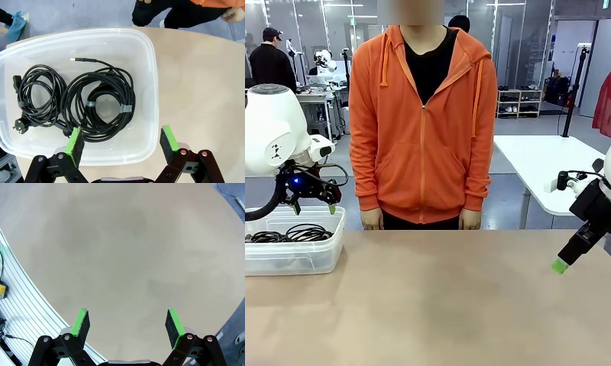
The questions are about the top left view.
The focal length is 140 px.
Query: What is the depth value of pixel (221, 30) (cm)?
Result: 114 cm
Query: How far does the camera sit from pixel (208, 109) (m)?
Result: 0.32 m
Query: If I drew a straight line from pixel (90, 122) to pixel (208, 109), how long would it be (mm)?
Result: 299 mm
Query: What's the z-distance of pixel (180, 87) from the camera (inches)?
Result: 12 in
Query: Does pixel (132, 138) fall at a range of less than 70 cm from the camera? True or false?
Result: true
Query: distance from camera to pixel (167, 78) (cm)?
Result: 31 cm
